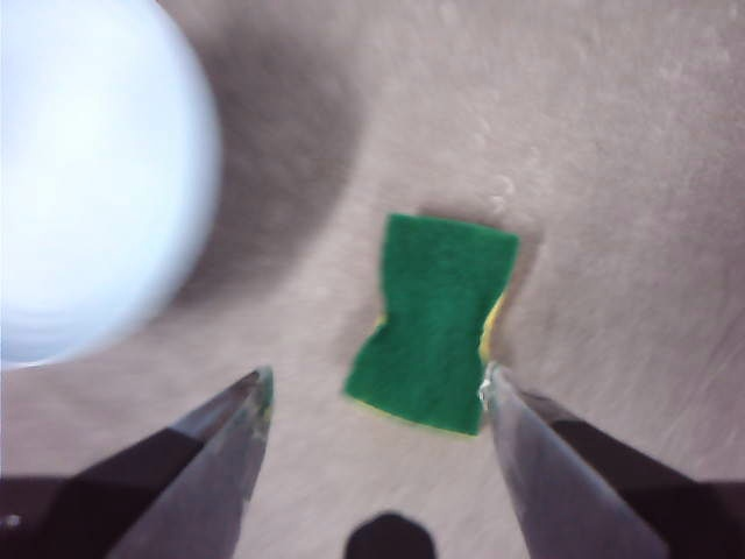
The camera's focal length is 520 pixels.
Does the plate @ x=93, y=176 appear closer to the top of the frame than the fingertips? Yes.
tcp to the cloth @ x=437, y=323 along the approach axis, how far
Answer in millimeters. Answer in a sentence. The approach-axis offset between the TCP and the cloth @ x=437, y=323 is 107 mm.
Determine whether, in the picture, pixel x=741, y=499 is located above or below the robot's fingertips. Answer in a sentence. In the picture, pixel x=741, y=499 is below the robot's fingertips.
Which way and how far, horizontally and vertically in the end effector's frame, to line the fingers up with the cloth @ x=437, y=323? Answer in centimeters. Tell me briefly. Go 2.6 cm to the right and 3.7 cm down.
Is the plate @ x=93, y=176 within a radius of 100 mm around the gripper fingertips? no
